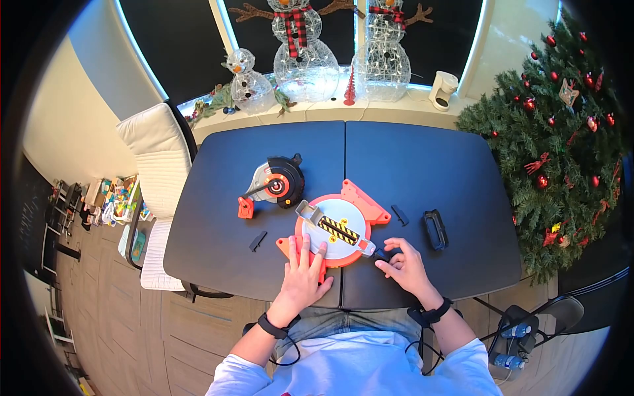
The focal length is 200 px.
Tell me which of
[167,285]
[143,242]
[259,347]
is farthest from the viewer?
[143,242]

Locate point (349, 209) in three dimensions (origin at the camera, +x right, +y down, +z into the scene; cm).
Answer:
(5.4, 1.7, 48.6)

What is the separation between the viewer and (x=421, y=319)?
38.0 centimetres

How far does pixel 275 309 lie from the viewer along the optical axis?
0.352 meters

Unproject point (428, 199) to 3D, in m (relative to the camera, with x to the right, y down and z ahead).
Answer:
(0.284, -0.007, 0.516)

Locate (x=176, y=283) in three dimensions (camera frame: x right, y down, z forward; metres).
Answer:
(-0.698, 0.380, 0.696)

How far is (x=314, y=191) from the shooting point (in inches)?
21.93

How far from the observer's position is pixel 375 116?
1.188 m

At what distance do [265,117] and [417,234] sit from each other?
3.930ft

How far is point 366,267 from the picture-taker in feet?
1.514

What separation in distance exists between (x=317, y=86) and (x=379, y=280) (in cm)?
116.0

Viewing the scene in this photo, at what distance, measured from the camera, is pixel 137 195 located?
3.421 feet

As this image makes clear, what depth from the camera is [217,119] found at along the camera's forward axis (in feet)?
4.091

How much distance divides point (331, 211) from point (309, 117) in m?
0.948

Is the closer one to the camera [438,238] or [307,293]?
[307,293]

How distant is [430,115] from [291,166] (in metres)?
1.044

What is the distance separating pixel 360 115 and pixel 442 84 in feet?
2.071

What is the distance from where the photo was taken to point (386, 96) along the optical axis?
1.182 m

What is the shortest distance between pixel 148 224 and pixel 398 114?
79.15 inches

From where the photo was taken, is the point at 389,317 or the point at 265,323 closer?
the point at 265,323

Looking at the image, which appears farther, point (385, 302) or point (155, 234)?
point (155, 234)

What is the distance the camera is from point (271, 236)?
51.6 centimetres

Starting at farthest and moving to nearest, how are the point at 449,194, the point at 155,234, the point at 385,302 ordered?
the point at 155,234 > the point at 449,194 > the point at 385,302
